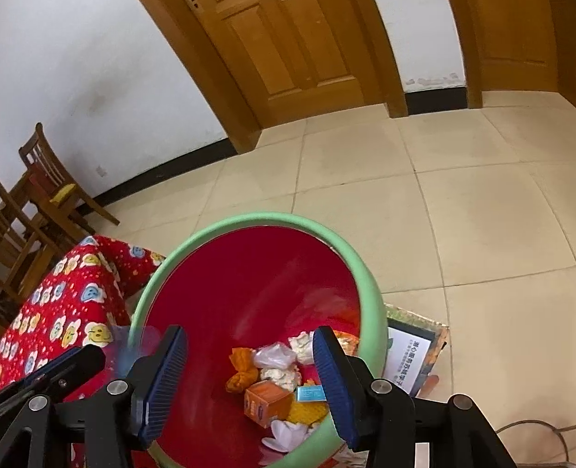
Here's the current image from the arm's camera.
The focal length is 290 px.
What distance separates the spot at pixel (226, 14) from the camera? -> 118.3 cm
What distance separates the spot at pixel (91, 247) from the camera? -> 36.2 cm
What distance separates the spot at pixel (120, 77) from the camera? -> 126.0 cm
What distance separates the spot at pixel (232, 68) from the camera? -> 144.2 cm
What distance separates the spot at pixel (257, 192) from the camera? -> 130.5 cm
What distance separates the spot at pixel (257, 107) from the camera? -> 161.8 cm
